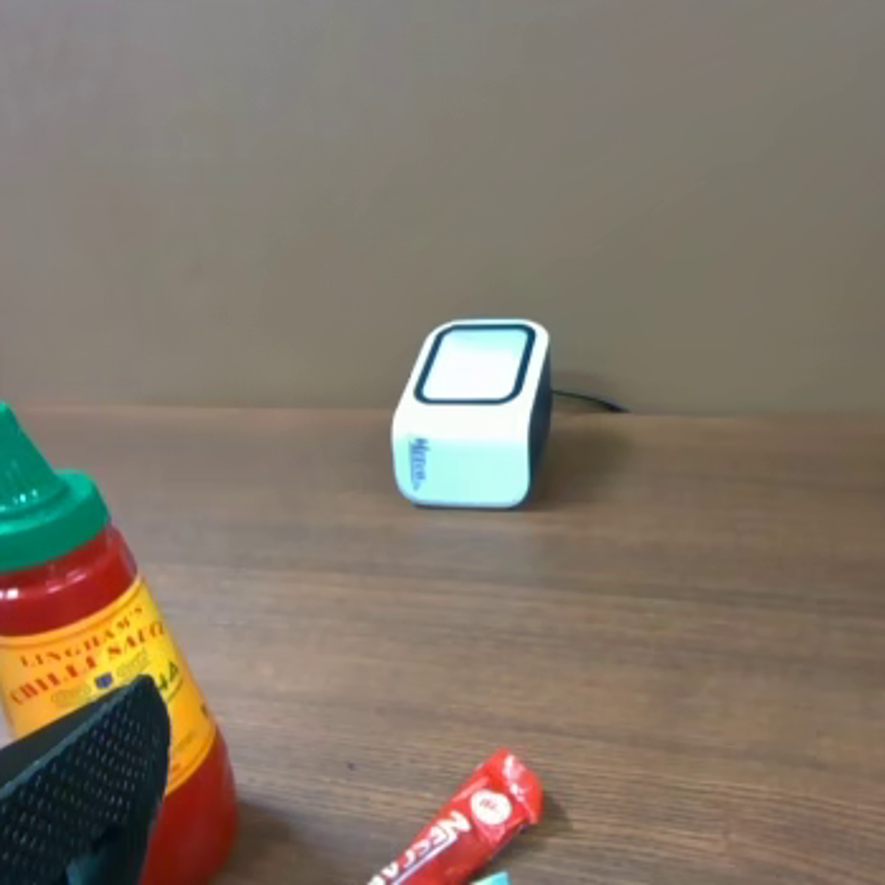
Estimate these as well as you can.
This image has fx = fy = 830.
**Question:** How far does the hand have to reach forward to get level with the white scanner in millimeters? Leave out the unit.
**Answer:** 396

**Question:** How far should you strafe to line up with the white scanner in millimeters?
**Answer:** 60 left

